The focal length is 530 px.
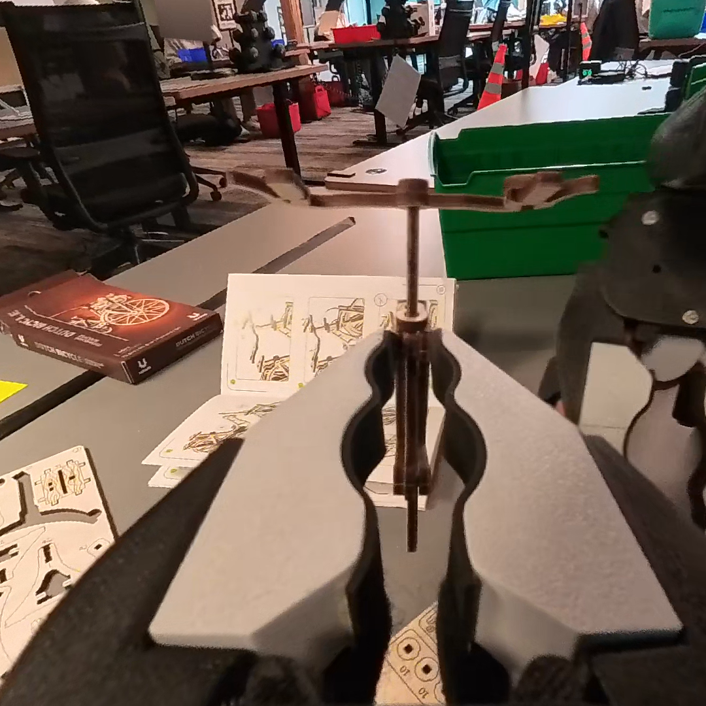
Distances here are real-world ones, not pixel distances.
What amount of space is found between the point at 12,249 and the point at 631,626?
372.6cm

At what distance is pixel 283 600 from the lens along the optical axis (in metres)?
0.067

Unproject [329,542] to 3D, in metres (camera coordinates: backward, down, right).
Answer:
(-0.075, 0.028, -0.003)

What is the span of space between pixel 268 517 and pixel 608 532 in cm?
5.1

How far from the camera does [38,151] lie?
199.5 cm

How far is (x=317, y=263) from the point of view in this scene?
59.3 centimetres

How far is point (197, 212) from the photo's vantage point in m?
3.481

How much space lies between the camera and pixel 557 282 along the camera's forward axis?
0.477m

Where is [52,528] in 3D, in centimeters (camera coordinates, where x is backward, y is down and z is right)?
(-29.8, 9.6, -15.6)

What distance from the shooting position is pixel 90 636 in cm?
6.6

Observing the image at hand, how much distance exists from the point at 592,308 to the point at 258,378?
241 mm

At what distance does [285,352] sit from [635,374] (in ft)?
0.783

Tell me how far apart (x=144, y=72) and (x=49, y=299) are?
181.8 centimetres

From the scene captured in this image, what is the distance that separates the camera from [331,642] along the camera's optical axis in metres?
0.067

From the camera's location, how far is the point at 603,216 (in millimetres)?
450

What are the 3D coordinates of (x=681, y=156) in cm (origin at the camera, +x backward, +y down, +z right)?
(-15.2, -5.8, 10.0)

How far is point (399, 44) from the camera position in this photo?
4.178 metres
